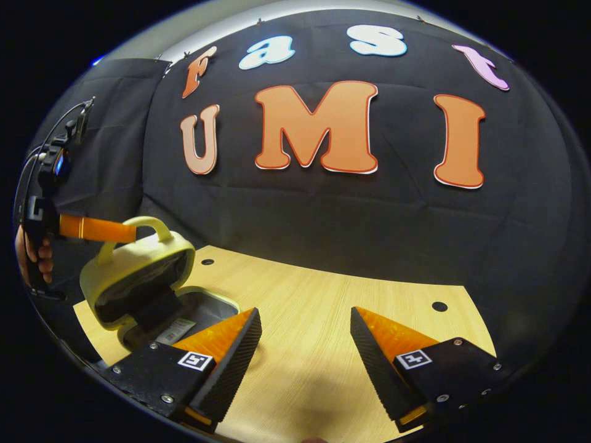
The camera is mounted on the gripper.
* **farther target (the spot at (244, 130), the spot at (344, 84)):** The spot at (244, 130).
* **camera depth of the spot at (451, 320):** 0.342 meters.
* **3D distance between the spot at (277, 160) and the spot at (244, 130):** 0.183 meters.
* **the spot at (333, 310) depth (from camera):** 0.463 meters.
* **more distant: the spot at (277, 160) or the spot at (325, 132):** The spot at (277, 160).
